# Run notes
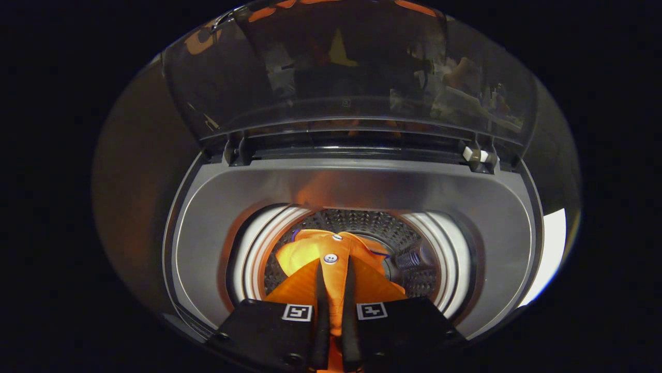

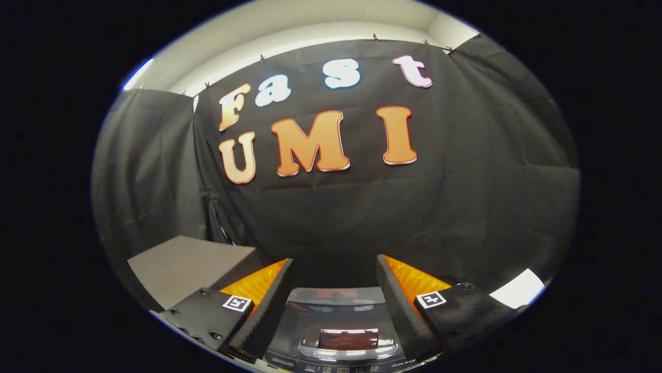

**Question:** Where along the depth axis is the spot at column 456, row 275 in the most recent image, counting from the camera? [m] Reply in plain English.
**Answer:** Seen from the camera, the spot at column 456, row 275 in the most recent image lies at a depth of 0.791 m.

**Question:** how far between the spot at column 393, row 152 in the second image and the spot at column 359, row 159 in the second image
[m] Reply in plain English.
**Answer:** As the crow flies, the spot at column 393, row 152 in the second image to the spot at column 359, row 159 in the second image is 0.170 m.

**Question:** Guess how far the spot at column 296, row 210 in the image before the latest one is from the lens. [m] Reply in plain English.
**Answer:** The spot at column 296, row 210 in the image before the latest one sits 0.210 m from the camera.

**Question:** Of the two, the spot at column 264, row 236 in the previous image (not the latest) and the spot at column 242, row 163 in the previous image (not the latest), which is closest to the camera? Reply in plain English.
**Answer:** Of the two, the spot at column 264, row 236 in the previous image (not the latest) and the spot at column 242, row 163 in the previous image (not the latest), the one nearest the camera is the spot at column 242, row 163 in the previous image (not the latest).

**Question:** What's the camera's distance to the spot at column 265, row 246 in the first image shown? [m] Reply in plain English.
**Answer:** The spot at column 265, row 246 in the first image shown is at a depth of 0.192 m.

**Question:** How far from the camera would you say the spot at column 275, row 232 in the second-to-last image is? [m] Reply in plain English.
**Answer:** Judging by eye, the spot at column 275, row 232 in the second-to-last image is 0.200 m from the camera.

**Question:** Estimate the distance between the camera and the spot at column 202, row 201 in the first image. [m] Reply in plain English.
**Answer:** The depth of the spot at column 202, row 201 in the first image is 0.138 m.

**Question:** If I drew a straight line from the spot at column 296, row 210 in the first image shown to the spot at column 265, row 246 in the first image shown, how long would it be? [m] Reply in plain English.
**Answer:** The real-world distance between the spot at column 296, row 210 in the first image shown and the spot at column 265, row 246 in the first image shown is approximately 0.069 m.

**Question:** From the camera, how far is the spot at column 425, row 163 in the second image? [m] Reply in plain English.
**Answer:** The spot at column 425, row 163 in the second image lies at roughly 0.725 m from the camera.

